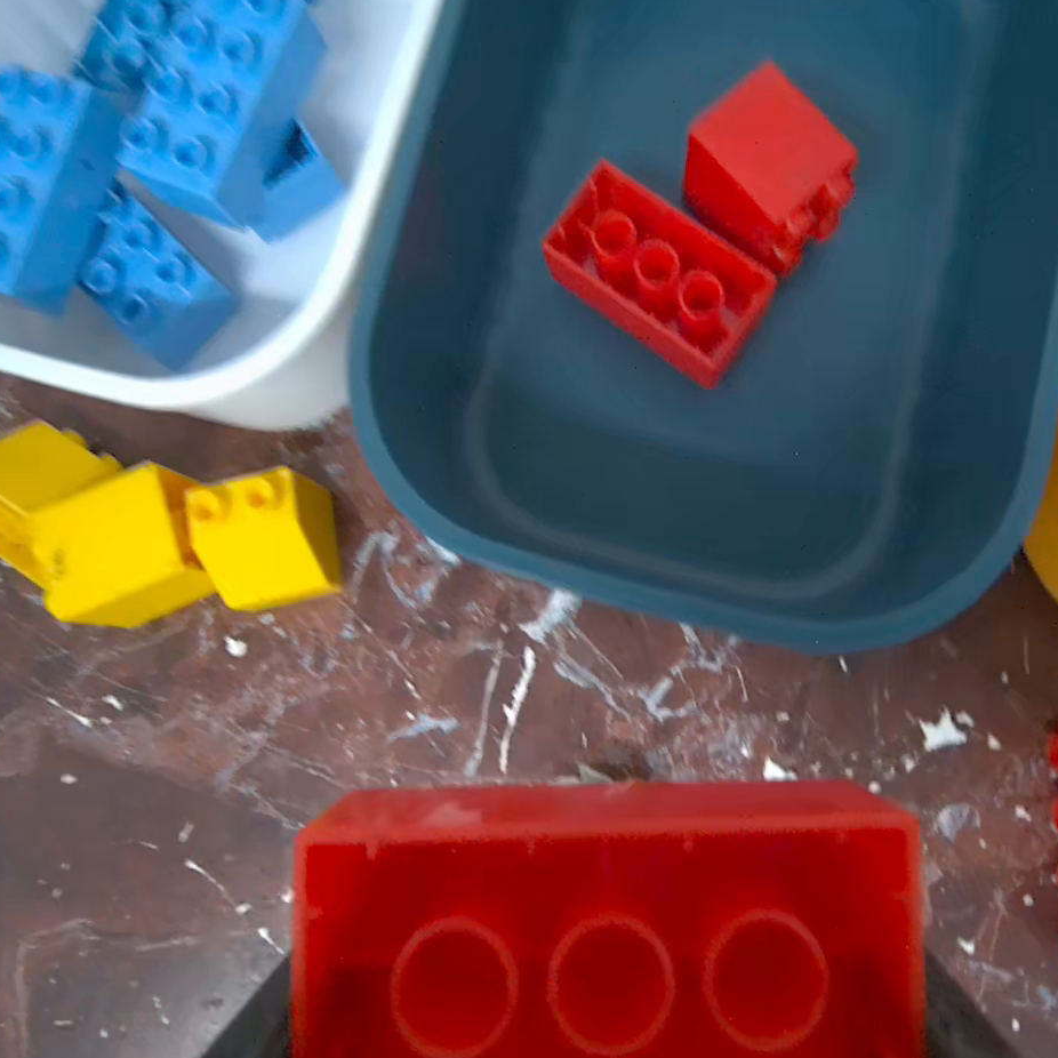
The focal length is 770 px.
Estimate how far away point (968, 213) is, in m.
0.240
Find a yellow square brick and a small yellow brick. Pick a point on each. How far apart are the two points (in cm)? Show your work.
Yellow square brick: pixel (37, 466), depth ~ 23.6 cm
Small yellow brick: pixel (265, 534), depth ~ 22.3 cm
Offset in the image plane ~ 7.8 cm
Depth offset = 23.6 - 22.3 = 1.3 cm
Distance = sqrt(offset in the image plane**2 + depth offset**2) = sqrt(7.8**2 + 1.3**2) = 7.9 cm
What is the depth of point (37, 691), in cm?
24.8
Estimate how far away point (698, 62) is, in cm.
26.1
